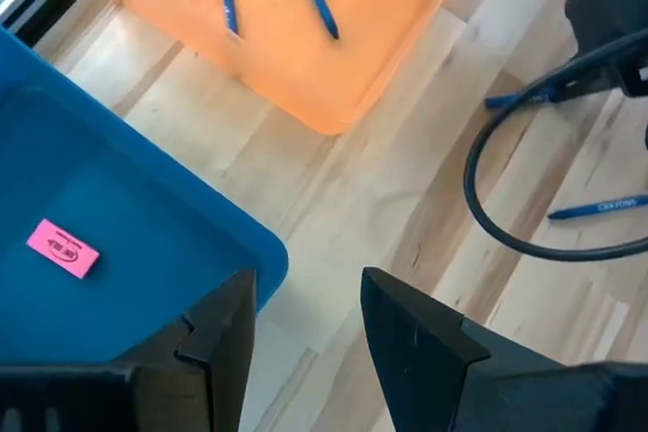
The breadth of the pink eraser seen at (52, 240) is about 2 centimetres.
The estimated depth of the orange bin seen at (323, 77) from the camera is 31 centimetres.
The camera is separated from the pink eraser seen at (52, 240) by 27 centimetres.
